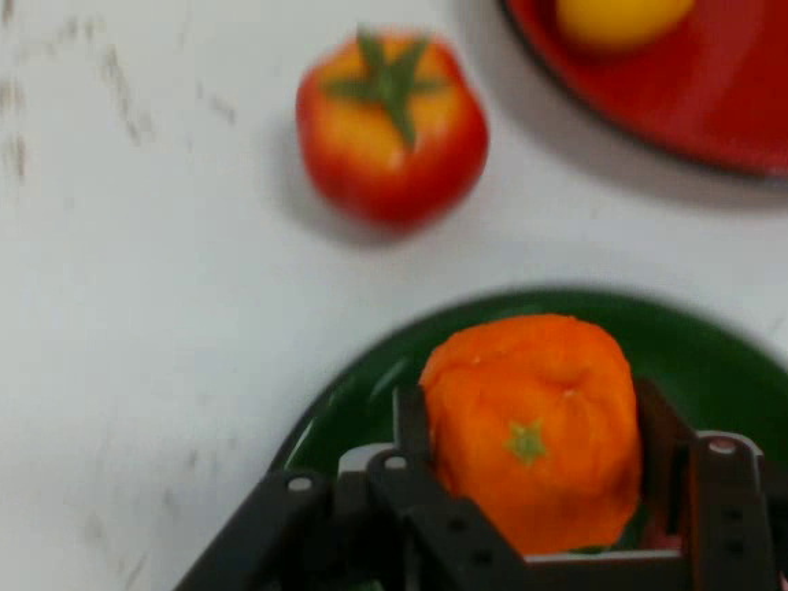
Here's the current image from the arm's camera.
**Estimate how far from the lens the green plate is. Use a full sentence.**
Measured from the camera, the green plate is 280 millimetres away.

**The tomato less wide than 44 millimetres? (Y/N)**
N

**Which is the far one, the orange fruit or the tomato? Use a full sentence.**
Depth comparison of the orange fruit and the tomato: the farther is the tomato.

